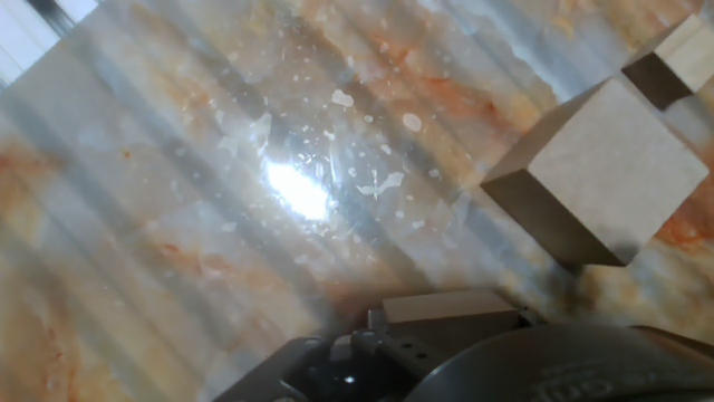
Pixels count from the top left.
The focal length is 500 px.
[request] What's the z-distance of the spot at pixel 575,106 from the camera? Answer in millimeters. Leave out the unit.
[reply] 227
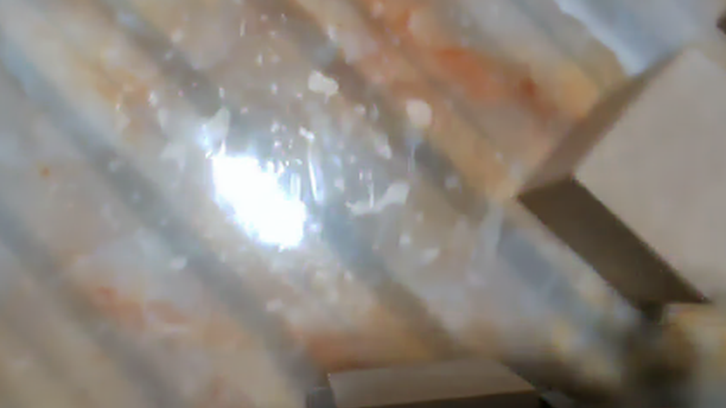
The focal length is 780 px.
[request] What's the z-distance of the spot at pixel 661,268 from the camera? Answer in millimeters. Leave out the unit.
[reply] 252
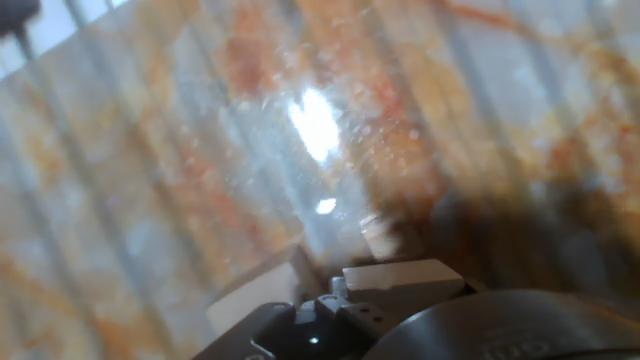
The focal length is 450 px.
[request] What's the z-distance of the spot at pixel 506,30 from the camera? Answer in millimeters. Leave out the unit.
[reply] 307
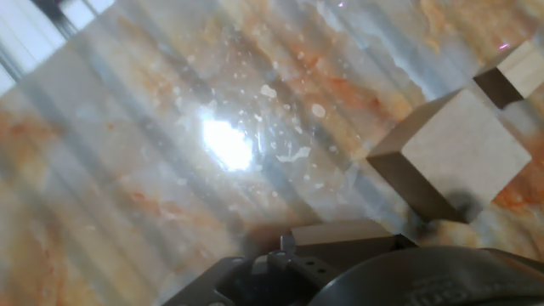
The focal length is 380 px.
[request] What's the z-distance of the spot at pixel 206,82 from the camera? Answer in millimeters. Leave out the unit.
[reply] 277
